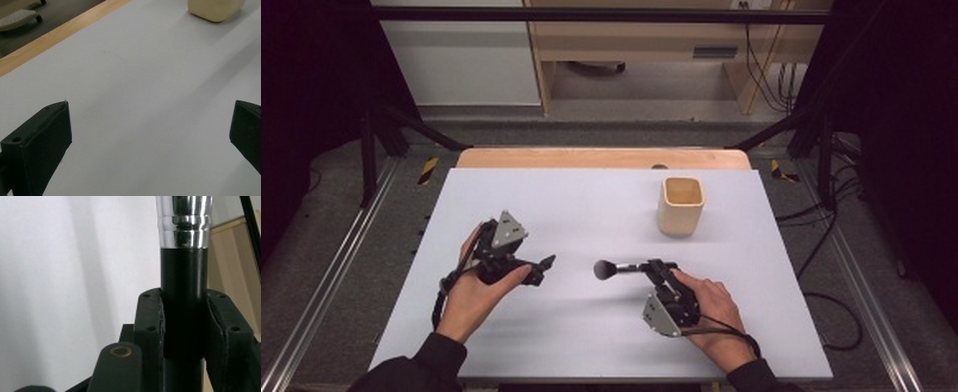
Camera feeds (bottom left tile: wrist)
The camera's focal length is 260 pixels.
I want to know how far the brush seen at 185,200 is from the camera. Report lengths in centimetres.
8.2 cm or so.
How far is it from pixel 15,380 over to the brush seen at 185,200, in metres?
The distance is about 0.104 m.
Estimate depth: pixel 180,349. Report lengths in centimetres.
The camera is 9.1 cm from pixel 180,349.
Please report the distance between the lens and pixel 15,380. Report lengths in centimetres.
Somewhere near 12.1 cm.
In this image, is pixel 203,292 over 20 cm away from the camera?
nope
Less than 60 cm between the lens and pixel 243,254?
nope
